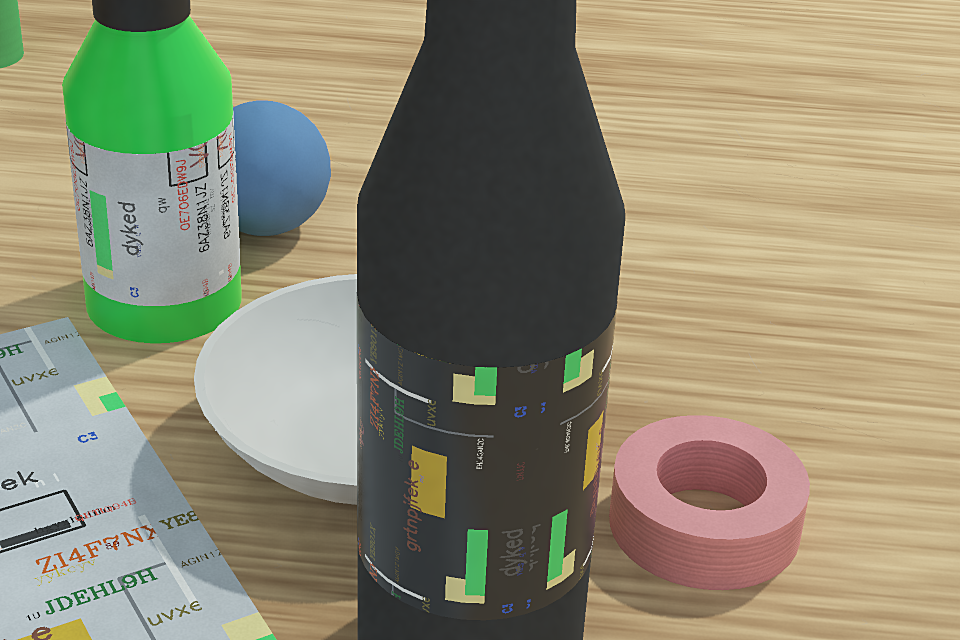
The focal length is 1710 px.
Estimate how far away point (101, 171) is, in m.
0.54
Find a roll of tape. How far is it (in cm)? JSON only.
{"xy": [704, 534], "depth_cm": 47.3}
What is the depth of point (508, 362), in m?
0.37
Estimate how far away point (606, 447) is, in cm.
53.4
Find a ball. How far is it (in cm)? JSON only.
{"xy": [277, 167], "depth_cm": 59.9}
